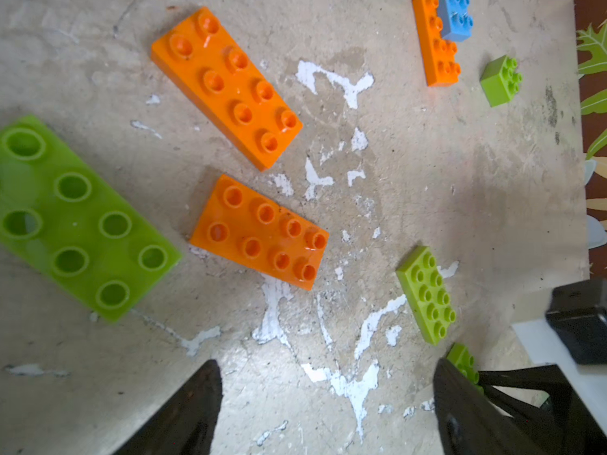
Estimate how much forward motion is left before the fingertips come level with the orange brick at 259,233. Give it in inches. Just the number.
2.0
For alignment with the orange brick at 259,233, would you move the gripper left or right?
left
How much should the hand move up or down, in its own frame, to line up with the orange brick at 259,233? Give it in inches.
up 1.0
